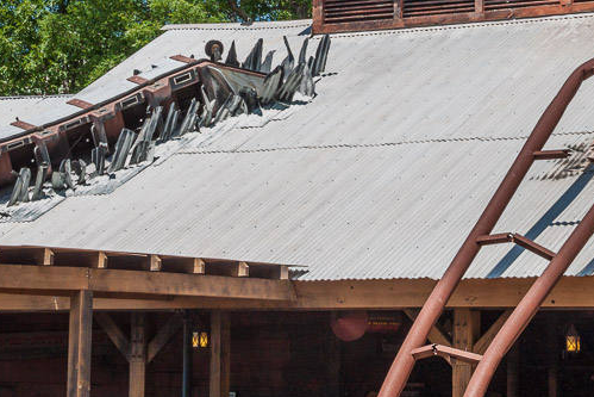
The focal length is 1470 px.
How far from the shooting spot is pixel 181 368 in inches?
653

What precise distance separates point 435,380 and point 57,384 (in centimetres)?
441

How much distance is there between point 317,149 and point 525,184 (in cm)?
310

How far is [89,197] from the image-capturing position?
1644 cm

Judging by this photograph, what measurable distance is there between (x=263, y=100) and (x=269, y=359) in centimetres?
379

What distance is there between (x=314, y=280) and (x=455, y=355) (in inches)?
76.0

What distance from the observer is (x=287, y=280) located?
42.4 ft

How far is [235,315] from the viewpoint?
53.4ft

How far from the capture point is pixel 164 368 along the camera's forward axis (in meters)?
16.9

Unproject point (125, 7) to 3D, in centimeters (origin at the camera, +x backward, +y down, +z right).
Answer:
(-3475, -450, -405)

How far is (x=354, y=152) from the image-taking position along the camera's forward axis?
1595 centimetres

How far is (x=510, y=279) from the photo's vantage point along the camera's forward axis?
39.1 feet

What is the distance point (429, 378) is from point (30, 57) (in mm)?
20711

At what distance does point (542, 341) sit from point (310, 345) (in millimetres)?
3211

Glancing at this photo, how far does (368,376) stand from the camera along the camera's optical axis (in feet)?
52.5

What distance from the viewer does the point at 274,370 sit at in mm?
15815

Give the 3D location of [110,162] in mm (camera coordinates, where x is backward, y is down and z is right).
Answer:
(-17259, -420, -2178)

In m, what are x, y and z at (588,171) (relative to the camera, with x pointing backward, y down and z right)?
(-13.86, -0.26, 2.75)
